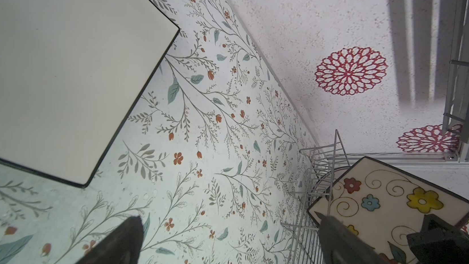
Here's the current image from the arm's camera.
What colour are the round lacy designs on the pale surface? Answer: Red
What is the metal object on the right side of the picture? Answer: It is a wire rack.
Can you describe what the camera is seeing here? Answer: A surface covered in a pattern of leafy sprigs and small flowers fills much of the view, with a plain pale board-like item with a dark edge at the upper left. On the right is a metal wire rack, next to a flower-decorated square item with a dark rim. Behind the rack is a pale surface with red lacy round designs, and dark blurry shapes show along the bottom edge.
What is the separation between the fingertips and the white square plate at (48,61)? [centimetres] Round it. Leave out the unit. Answer: 22
